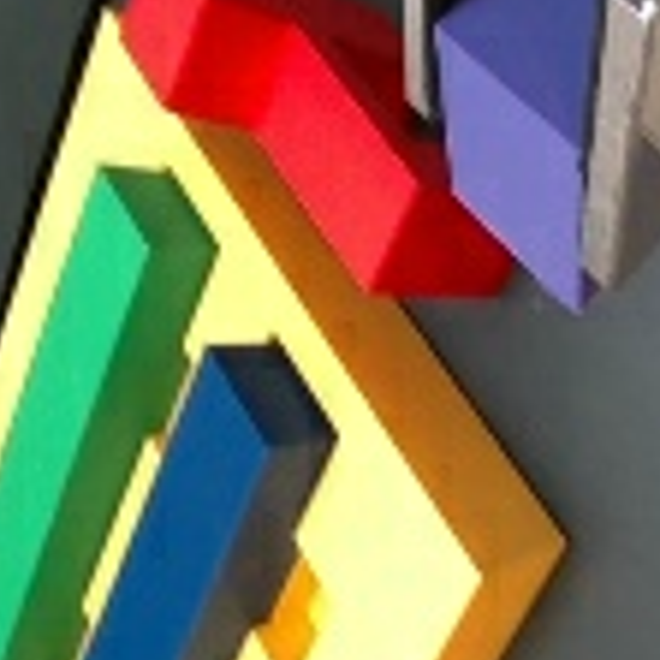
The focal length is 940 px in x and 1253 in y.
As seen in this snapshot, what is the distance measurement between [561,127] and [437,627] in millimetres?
160

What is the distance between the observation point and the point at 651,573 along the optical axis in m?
0.281

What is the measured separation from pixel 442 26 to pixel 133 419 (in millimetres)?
234

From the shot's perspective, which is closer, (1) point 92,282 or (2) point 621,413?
(2) point 621,413

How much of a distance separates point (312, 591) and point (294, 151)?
127 mm

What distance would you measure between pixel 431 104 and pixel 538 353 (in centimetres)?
15.6

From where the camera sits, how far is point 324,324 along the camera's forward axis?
309mm

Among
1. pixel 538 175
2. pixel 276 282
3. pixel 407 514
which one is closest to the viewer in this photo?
pixel 538 175

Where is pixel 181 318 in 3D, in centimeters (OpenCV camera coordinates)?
(-5.1, -0.3, 34.3)

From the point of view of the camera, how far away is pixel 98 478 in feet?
1.193

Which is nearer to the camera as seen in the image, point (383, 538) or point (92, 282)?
point (383, 538)

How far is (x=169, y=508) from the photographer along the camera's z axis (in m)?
0.313

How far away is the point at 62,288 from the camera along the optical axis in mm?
352

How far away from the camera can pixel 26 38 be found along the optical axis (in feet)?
1.565

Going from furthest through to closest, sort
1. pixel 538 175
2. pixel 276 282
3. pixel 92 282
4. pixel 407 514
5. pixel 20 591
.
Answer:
pixel 20 591
pixel 92 282
pixel 276 282
pixel 407 514
pixel 538 175

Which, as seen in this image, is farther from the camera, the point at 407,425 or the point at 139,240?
the point at 139,240

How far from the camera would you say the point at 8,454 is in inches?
14.93

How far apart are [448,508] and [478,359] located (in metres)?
0.062

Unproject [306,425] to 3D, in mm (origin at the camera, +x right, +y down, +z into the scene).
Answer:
(-6, 22, 296)

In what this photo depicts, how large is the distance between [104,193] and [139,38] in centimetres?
5.9

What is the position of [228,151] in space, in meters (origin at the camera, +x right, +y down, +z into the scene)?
(-0.036, -0.050, 0.355)

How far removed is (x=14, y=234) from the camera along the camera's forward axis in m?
0.518

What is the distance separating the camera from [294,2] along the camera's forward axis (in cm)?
30.3
